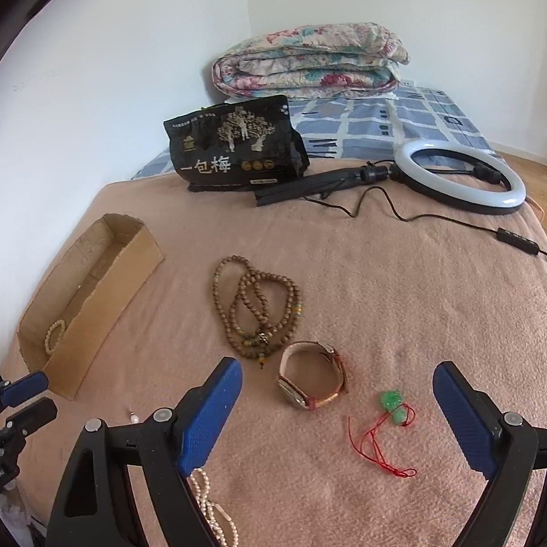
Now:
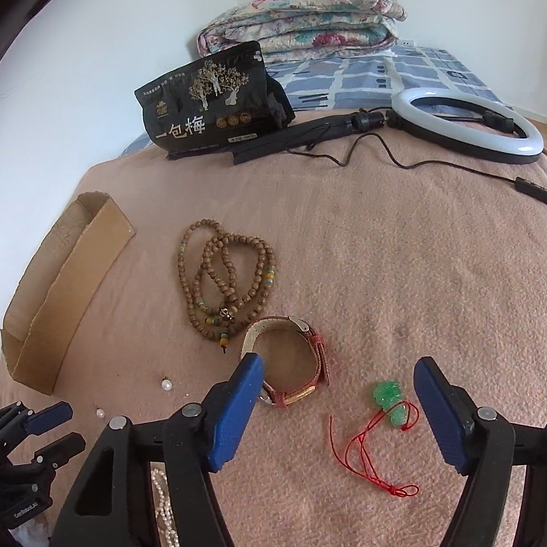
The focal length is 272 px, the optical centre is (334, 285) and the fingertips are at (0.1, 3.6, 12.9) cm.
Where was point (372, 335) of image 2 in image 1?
[379, 357]
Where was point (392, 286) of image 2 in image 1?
[394, 320]
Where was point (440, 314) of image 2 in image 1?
[430, 341]
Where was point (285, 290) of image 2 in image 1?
[311, 321]
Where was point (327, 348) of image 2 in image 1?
[346, 365]
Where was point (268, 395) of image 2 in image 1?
[303, 400]
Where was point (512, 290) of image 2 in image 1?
[487, 324]
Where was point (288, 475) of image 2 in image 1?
[315, 464]
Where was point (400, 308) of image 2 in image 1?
[400, 337]
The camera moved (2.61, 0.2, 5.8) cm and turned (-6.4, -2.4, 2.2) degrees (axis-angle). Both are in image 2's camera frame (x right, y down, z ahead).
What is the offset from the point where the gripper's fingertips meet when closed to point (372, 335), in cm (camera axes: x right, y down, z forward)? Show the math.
In image 1: (379, 357)
Lens distortion: small
With the camera's turn undone = (379, 357) rotated by (6.4, 2.4, -2.2) degrees = (392, 324)
Parallax in x = 392 - 372 = 20 px
Pixels from centre = 392 - 334 = 58 px
Depth = (focal length · move right - pixels from centre · move ahead) / parallax = (272 · 2.61 - 58 · 5.8) / 20 = (709.92 - 336.4) / 20 = 373.52 / 20 = 18.7 cm
Right of the camera = (x - centre x) · depth / focal length = (372 - 334) · 18.7 / 272 = 2.6 cm
Down from the camera = (y - centre y) · depth / focal length = (335 - 285) · 18.7 / 272 = 3.4 cm
Offset = (right, down, depth) - fingertips = (2.6, 3.4, 18.7) - (0.1, 3.6, 12.9) = (2.5, -0.2, 5.8) cm
If I closed now, would that point be between the fingertips? no
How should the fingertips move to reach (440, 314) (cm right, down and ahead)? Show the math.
In image 1: (430, 341)
Lens distortion: small
With the camera's turn undone = (430, 341) rotated by (6.4, 2.4, -2.2) degrees = (443, 307)
Parallax in y = 307 - 314 = -7 px, too small to triangulate
Depth by eye ≈ 18.2 cm
Right of the camera ≈ 7.5 cm
Down from the camera ≈ 2.0 cm
Offset = (right, down, depth) - fingertips = (7.5, 2.0, 18.2) - (0.1, 3.6, 12.9) = (7.4, -1.6, 5.3) cm
If I closed now, would that point be between the fingertips? no
